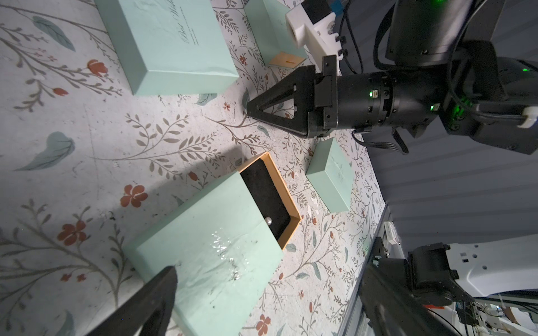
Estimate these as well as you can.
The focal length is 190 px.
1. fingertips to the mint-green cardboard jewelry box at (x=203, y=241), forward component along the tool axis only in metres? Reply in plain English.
Measured along the approach axis, the fingertips are short of the mint-green cardboard jewelry box at (x=203, y=241) by 0.033 meters.
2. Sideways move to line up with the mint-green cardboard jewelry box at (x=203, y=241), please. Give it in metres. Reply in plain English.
Measured sideways from the fingers, the position of the mint-green cardboard jewelry box at (x=203, y=241) is 0.045 meters left.
